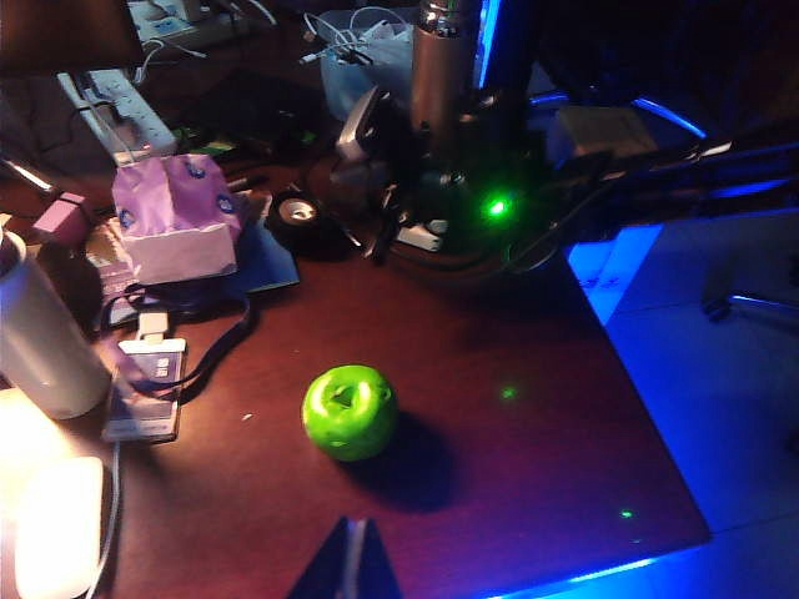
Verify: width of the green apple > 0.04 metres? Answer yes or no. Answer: yes
